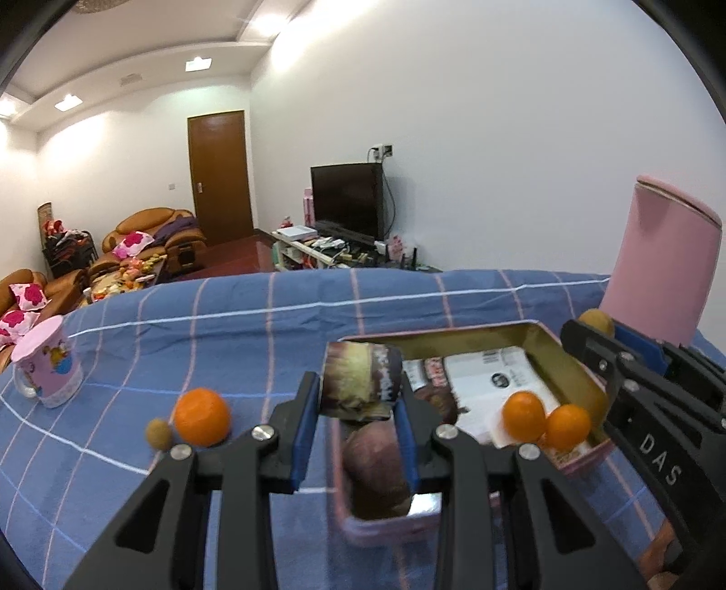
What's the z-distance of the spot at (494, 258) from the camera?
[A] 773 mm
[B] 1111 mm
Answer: B
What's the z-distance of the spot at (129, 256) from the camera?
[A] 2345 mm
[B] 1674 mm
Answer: A
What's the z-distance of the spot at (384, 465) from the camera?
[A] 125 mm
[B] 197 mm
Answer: A
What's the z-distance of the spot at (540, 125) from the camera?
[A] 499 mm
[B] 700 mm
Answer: B
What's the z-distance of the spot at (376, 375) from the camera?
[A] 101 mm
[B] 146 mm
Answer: A
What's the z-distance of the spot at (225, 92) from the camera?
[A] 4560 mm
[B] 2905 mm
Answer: B
